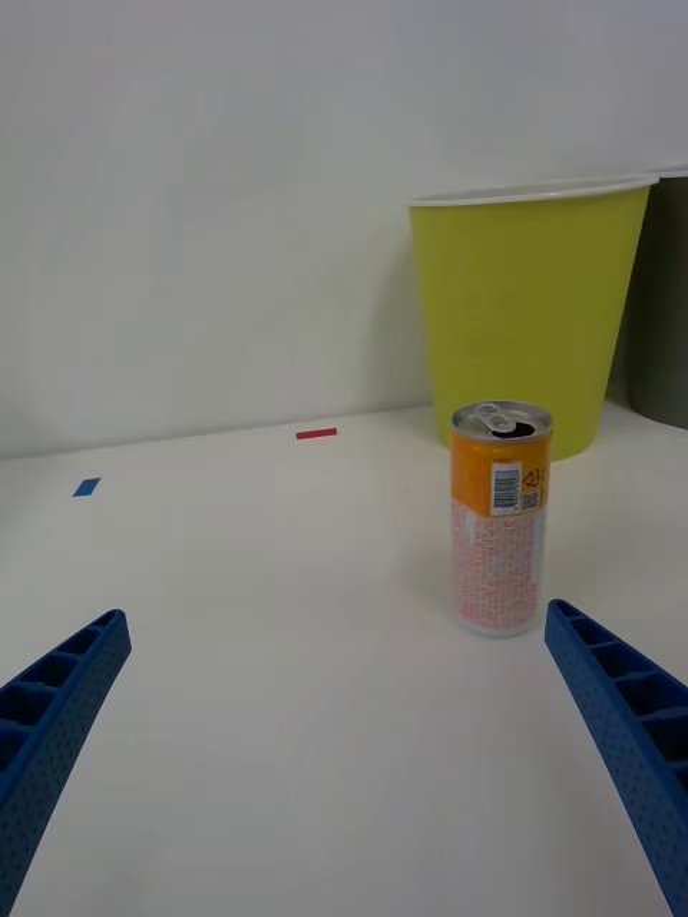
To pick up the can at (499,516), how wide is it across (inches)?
approx. 1.9 inches
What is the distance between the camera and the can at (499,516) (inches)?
approx. 11.6 inches
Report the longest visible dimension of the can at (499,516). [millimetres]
approx. 136 millimetres
